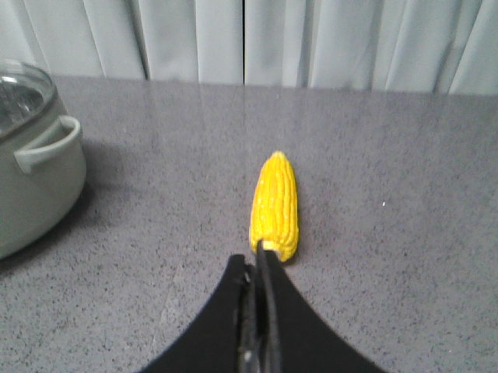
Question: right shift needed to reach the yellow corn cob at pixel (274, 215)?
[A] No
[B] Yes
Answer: B

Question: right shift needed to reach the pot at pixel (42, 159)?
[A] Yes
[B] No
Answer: B

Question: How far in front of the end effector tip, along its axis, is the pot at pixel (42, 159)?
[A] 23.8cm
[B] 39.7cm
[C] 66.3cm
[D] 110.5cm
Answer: A

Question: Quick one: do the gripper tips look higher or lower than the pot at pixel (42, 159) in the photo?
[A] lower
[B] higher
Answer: A

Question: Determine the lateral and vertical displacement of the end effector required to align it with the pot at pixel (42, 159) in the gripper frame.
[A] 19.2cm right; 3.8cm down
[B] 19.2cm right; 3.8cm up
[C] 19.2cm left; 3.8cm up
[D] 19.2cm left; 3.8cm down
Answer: D

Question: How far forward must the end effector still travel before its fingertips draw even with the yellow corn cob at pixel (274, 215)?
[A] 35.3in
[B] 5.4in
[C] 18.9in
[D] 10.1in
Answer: D

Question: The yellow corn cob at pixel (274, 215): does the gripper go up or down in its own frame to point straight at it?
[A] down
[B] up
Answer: A

